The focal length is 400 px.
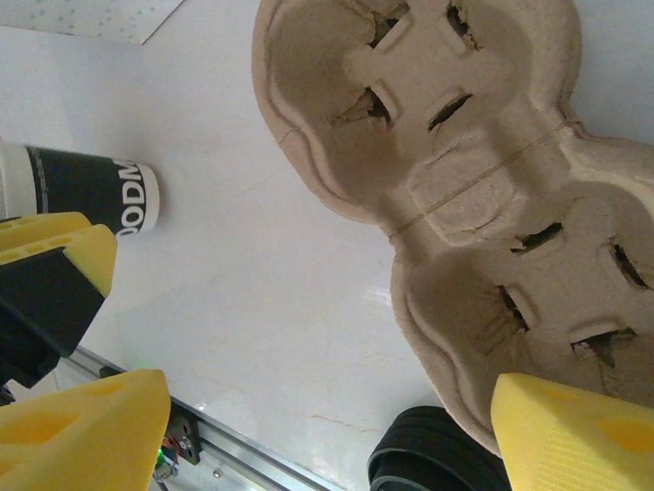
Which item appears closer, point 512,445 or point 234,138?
point 512,445

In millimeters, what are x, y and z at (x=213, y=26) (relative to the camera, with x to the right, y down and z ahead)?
(-78, -152, 276)

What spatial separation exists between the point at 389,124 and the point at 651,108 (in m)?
0.104

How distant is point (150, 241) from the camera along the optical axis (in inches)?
15.70

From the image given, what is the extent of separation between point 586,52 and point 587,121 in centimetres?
2.8

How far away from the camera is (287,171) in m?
0.274

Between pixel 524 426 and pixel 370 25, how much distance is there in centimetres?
15.9

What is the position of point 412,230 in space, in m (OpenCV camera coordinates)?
(0.033, -0.006, 0.154)

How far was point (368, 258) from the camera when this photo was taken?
0.257 m

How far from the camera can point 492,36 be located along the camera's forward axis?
0.444 feet

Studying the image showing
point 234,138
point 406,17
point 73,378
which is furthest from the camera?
point 73,378

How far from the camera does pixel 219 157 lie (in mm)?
309

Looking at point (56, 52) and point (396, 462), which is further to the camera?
point (56, 52)

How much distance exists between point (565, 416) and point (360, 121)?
0.457 feet

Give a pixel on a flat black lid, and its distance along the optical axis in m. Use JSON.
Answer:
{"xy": [438, 460], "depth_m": 0.223}

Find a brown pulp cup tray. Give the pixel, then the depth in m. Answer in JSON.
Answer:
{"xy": [460, 174], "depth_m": 0.131}

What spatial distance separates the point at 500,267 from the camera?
0.173 metres

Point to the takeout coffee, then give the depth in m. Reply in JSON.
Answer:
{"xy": [77, 189], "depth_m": 0.294}

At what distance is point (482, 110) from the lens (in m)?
0.140

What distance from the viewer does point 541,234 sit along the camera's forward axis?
16.0cm
